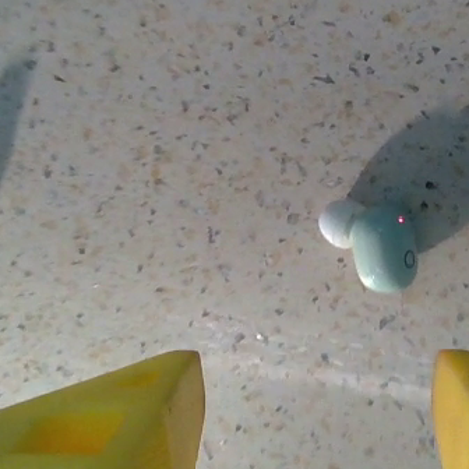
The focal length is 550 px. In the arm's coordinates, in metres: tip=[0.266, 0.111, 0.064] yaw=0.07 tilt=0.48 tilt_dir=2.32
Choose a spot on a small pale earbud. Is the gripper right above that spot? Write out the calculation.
Small pale earbud: pixel (380, 233)
Spot straight below the gripper: (379, 289)
Offset right in the image ≈ 0.003 m
Offset up in the image ≈ 0.018 m
Image right, in the arm's axes = (cos(yaw), sin(yaw)) = (cos(0.07), sin(0.07)) = (0.998, 0.070)
Image up, in the arm's axes = (-sin(yaw), cos(yaw)) = (-0.070, 0.998)
Move = offset right * image right + offset up * image up = 0.003 * (0.998, 0.070) + 0.018 * (-0.070, 0.998) = (0.002, 0.018) m
New position = tip + move = (0.266, 0.111) + (0.002, 0.018) = (0.268, 0.129) m
Length of the move = sqrt(0.002^2 + 0.018^2) = 0.018 m
Lined up (within 0.02 m)? 0.018 < 0.02, so yes
